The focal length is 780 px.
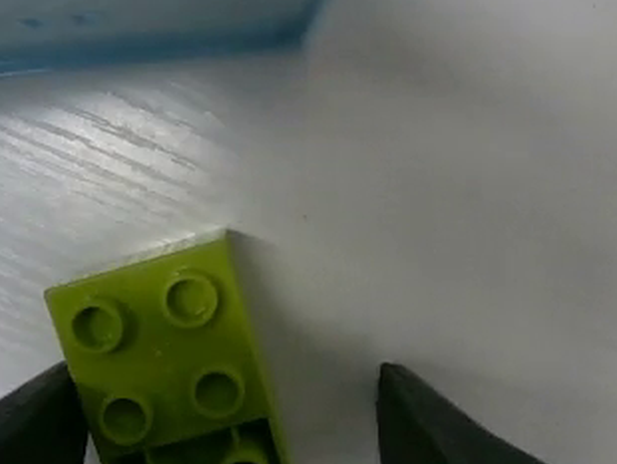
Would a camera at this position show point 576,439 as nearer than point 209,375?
No

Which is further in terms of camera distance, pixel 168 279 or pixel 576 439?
pixel 576 439

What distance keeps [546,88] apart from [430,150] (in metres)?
0.024

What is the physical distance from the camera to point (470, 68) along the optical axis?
0.477 feet

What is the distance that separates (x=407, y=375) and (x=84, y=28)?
0.076m

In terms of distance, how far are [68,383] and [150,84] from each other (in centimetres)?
5.5

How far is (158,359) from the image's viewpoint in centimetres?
12.9

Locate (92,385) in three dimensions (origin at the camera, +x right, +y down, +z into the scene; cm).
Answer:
(-3.6, 2.6, 12.9)

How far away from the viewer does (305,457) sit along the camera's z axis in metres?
0.151

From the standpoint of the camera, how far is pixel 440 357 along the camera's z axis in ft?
0.493

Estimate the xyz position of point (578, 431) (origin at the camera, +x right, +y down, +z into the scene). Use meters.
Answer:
(0.053, 0.039, 0.153)

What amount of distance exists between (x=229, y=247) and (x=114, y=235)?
2.2cm

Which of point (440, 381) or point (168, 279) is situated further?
point (440, 381)

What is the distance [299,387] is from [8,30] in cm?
8.3

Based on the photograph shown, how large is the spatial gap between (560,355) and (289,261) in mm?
55

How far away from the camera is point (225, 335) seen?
0.426 ft

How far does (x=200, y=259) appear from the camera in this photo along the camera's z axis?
0.130 meters

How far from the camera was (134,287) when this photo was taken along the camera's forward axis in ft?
0.422

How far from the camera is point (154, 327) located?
129 millimetres

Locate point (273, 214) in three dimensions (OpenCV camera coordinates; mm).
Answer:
(-7, -3, 146)

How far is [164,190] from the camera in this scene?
0.473 ft
